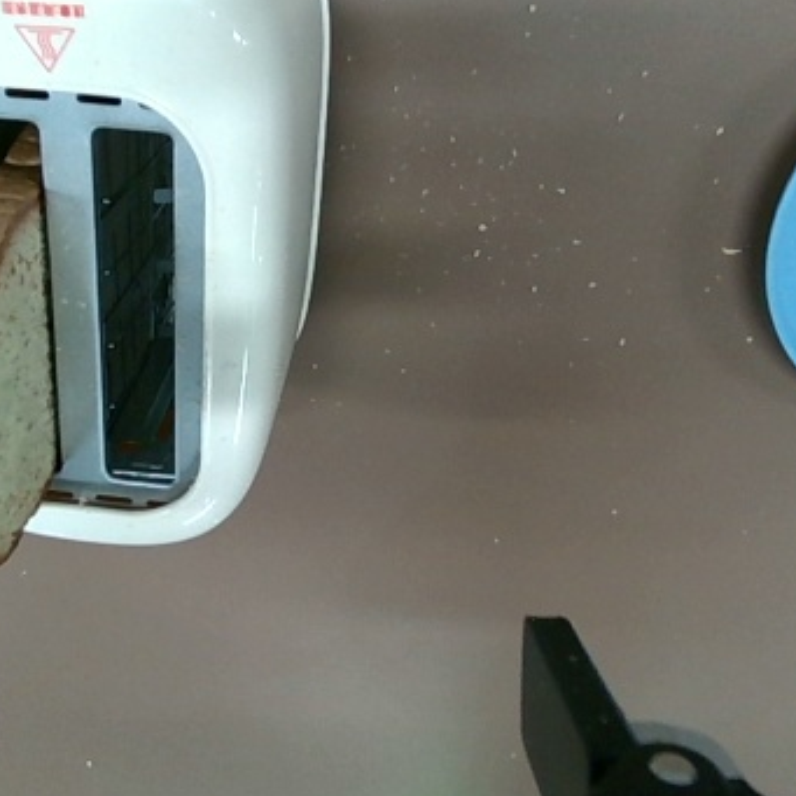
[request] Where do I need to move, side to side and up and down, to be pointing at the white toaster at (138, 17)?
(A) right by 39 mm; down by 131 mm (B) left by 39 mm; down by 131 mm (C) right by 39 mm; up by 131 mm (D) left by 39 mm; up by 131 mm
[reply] D
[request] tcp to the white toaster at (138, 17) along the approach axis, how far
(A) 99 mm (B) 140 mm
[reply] A
